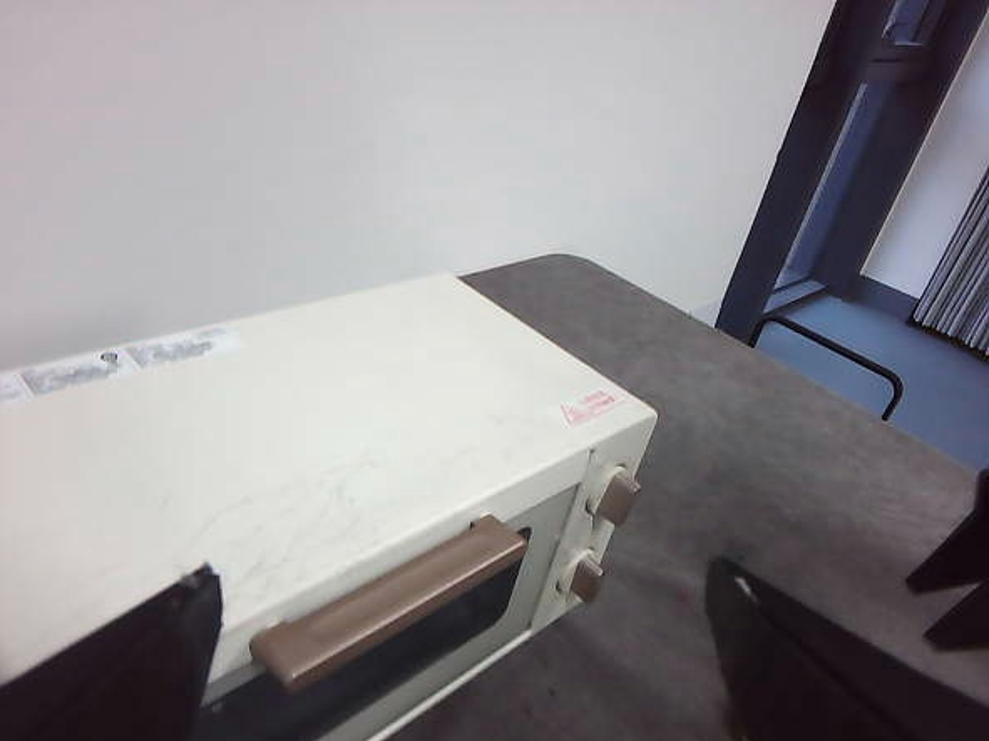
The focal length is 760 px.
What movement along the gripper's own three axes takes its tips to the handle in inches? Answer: 1.3 inches left, then 4.9 inches down, then 6.7 inches forward.
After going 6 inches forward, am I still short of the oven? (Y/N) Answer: Y.
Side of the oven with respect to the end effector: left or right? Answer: Left.
